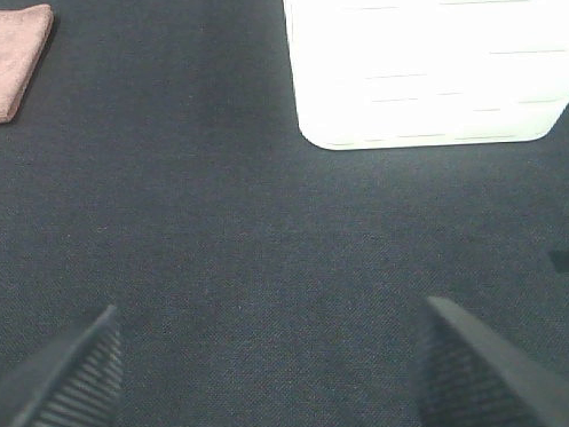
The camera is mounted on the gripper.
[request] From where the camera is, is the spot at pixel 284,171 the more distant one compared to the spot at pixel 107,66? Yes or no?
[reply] No.
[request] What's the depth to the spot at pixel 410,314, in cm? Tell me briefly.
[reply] It's 41.2 centimetres away.
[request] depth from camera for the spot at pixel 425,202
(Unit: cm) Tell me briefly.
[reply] Around 47.2 centimetres.
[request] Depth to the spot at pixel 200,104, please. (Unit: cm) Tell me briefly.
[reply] Around 54.1 centimetres.
